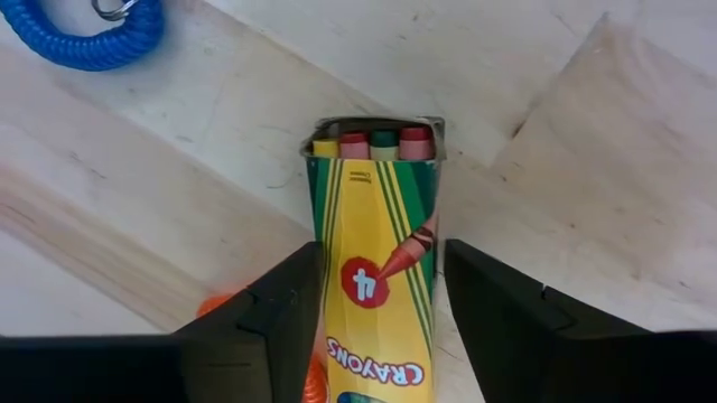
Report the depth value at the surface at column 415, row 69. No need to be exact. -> Roughly 4 inches.
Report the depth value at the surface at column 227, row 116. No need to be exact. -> Roughly 4 inches.
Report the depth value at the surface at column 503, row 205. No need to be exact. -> Roughly 4 inches.
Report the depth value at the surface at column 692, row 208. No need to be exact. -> Roughly 4 inches.
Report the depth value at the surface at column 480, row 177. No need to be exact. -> Roughly 4 inches.
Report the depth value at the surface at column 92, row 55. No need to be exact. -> Roughly 4 inches.
